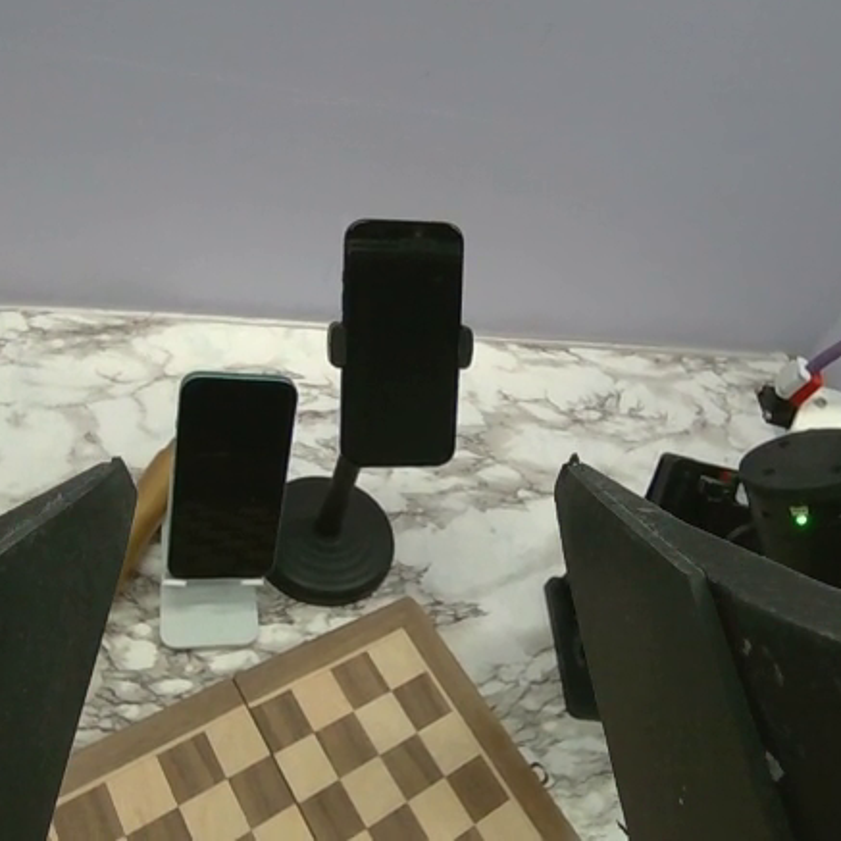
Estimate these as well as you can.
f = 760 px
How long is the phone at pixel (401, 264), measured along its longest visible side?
I'd put the phone at pixel (401, 264) at 14cm.
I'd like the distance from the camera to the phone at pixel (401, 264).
44cm, roughly.
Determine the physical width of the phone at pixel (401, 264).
About 7cm, judging by the image.
